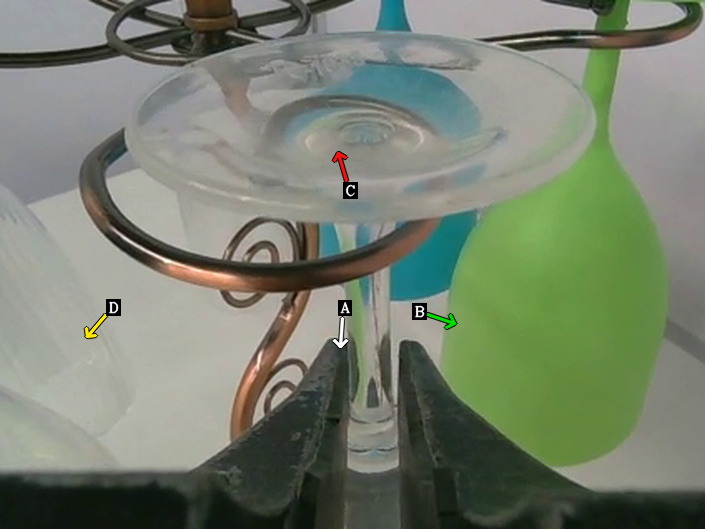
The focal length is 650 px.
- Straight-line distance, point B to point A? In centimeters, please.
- roughly 12.2 cm
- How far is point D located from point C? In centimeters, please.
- That's roughly 23.4 cm.
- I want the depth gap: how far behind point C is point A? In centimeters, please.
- by 2.6 cm
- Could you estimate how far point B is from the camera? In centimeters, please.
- About 25.2 cm.
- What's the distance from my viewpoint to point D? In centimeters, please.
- I'd estimate 30.5 cm.
